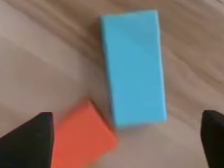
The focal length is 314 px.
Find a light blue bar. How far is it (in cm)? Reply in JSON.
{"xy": [131, 68], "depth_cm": 17.0}
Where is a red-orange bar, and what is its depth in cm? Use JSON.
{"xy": [77, 141], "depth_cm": 17.6}
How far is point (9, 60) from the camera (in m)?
0.180
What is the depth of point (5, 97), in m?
0.185
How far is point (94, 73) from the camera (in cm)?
18.4
